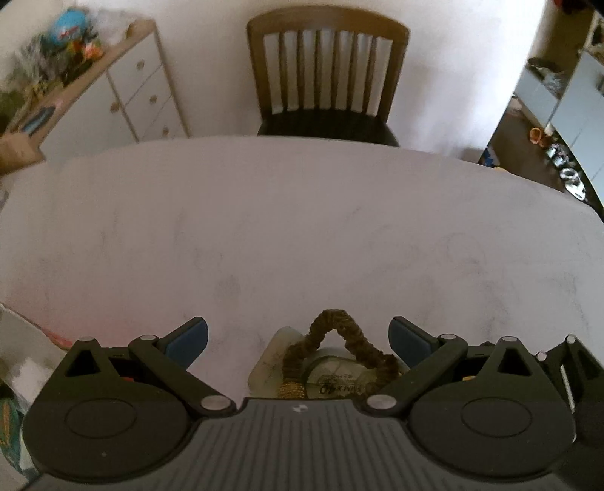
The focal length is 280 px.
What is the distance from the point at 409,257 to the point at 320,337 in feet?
0.37

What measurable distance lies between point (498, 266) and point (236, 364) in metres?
0.24

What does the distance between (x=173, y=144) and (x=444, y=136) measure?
1.08 m

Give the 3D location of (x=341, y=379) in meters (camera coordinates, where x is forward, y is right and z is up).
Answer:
(0.145, 0.024, -0.071)

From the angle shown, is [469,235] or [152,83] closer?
[469,235]

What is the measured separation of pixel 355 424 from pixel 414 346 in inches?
2.71

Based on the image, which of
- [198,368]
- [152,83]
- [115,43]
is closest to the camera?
[198,368]

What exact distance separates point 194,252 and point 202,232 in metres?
0.02

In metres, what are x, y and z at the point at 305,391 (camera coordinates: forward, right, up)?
(0.149, 0.004, -0.081)

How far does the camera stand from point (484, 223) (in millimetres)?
243

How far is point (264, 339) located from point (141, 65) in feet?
2.80

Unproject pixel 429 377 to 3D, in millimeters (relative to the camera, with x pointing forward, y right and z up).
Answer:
(67, 36, -35)

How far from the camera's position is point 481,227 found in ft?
0.79

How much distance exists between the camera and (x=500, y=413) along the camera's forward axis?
0.04m

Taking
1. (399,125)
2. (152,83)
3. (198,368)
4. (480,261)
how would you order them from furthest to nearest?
(399,125)
(152,83)
(480,261)
(198,368)

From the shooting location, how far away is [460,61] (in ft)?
2.24

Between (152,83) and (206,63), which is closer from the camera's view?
(152,83)

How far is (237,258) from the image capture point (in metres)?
0.23

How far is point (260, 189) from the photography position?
0.857 feet

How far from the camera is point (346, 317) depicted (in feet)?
0.50

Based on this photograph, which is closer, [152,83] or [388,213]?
[388,213]

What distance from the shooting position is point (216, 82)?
2.718 ft

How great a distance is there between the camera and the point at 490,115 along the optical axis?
85.1 cm
